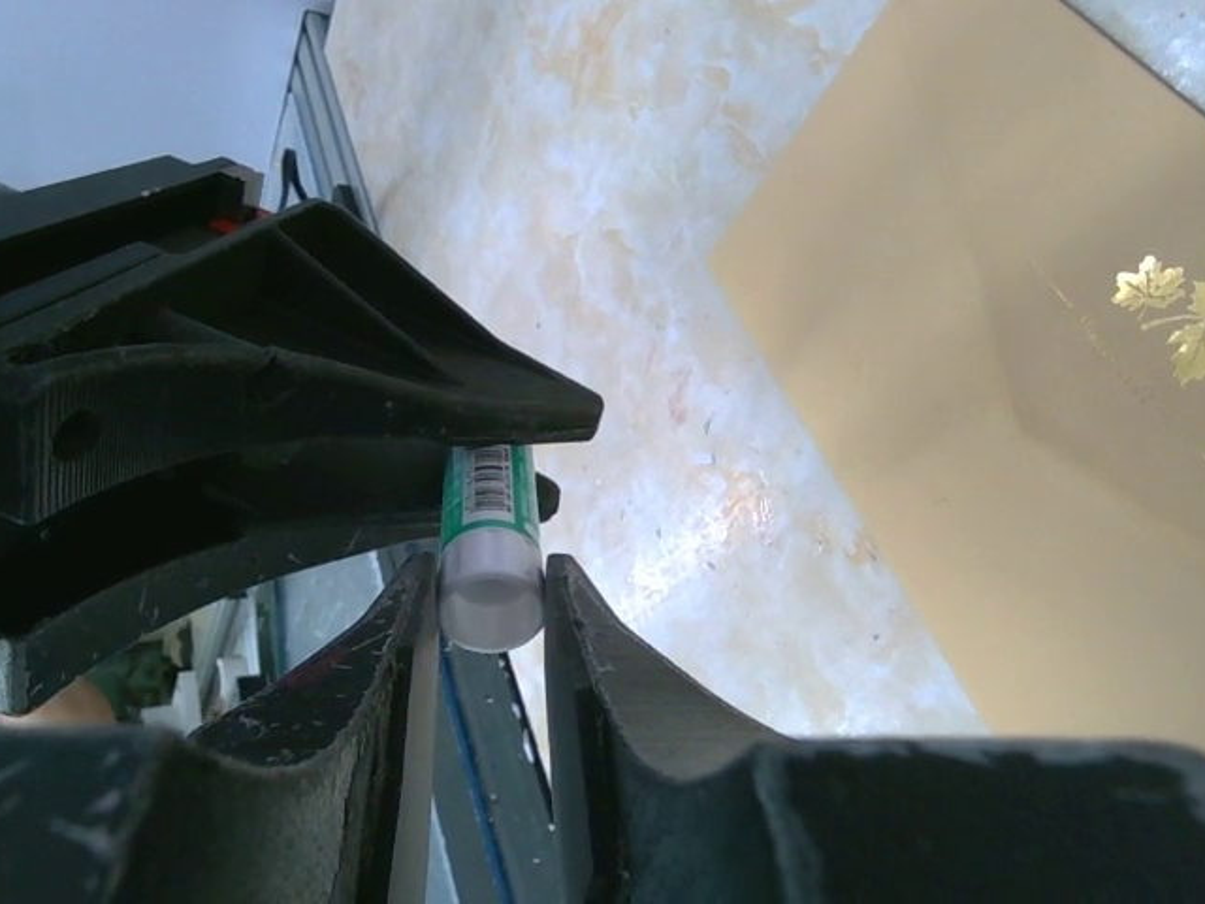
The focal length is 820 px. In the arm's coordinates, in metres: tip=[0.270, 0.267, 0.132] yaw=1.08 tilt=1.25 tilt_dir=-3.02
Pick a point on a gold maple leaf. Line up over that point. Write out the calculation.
Gold maple leaf: at (1153, 287)
Going straight down, the gripper lands at: (898, 545)
Offset right in the image ≈ 0.058 m
Offset up in the image ≈ 0.055 m
Image right, in the arm's axes = (cos(yaw), sin(yaw)) = (cos(1.08), sin(1.08)) = (0.471, 0.882)
Image up, in the arm's axes = (-sin(yaw), cos(yaw)) = (-0.882, 0.471)
Move = offset right × image right + offset up × image up = 0.058 × (0.471, 0.882) + 0.055 × (-0.882, 0.471) = (-0.021, 0.077) m
Goal = tip + move = (0.270, 0.267) + (-0.021, 0.077) = (0.249, 0.344) m
Length of the move = √((-0.021)² + 0.077²) = 0.080 m
Lined up to begin with (within 0.02 m)? 0.080 ≥ 0.02, so no
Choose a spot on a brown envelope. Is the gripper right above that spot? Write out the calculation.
Brown envelope: at (1059, 405)
Going straight down, the gripper lands at: (898, 545)
Offset right in the image ≈ 0.040 m
Offset up in the image ≈ 0.033 m
Image right, in the arm's axes = (cos(yaw), sin(yaw)) = (cos(1.08), sin(1.08)) = (0.471, 0.882)
Image up, in the arm's axes = (-sin(yaw), cos(yaw)) = (-0.882, 0.471)
Move = offset right × image right + offset up × image up = 0.040 × (0.471, 0.882) + 0.033 × (-0.882, 0.471) = (-0.010, 0.051) m
Goal = tip + move = (0.270, 0.267) + (-0.010, 0.051) = (0.260, 0.318) m
Length of the move = √((-0.010)² + 0.051²) = 0.052 m
Lined up (within 0.02 m)? 0.052 ≥ 0.02, so no
